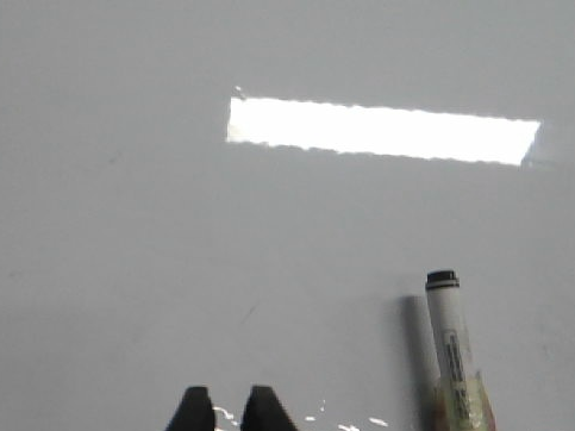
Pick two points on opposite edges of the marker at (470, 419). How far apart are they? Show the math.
Actual size ≈ 2.1 cm
Edges: (448, 423), (492, 417)
Size in the image = √((492 − 448)² + (423 − 417)²) = 44 px
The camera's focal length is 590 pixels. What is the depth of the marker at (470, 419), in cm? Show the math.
Distance from the camera = focal length × actual size / size in the image = 590 × 2.1 / 44 = 28.2 cm
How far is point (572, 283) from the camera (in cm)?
31.8
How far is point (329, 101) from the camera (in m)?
0.32
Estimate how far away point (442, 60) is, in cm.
33.9
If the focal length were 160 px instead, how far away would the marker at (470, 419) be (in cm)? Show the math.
Distance from the camera = focal length × actual size / size in the image = 160 × 2.1 / 44 = 7.6 cm
